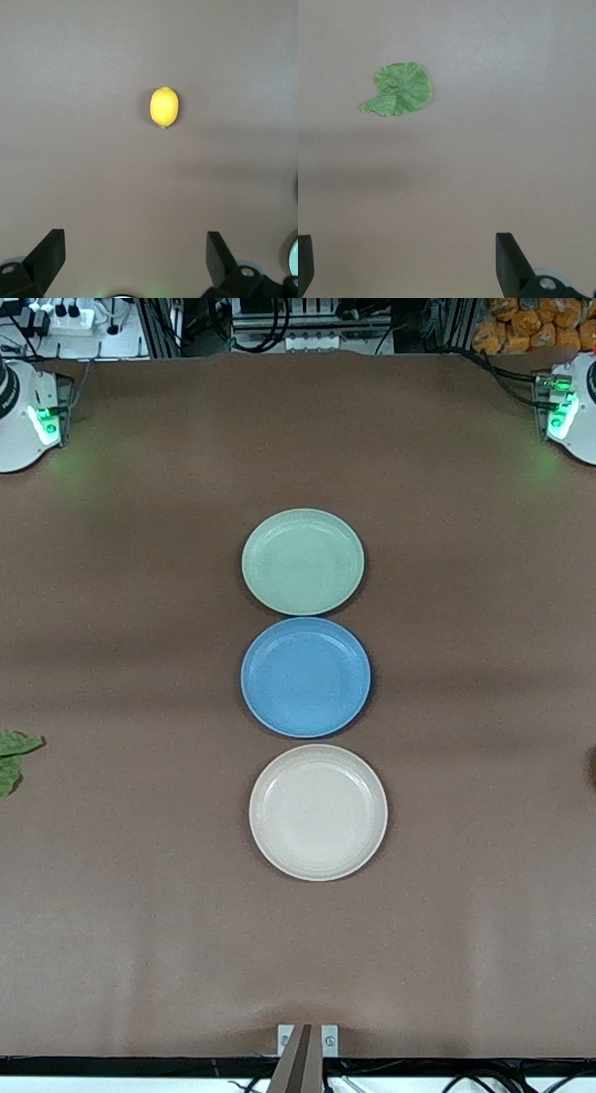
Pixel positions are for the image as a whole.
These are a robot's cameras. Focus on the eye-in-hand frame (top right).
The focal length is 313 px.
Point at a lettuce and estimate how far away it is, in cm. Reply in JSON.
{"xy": [399, 89], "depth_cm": 62.4}
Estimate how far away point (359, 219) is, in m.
0.661
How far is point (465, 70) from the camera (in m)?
0.618
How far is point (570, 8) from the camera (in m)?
0.599
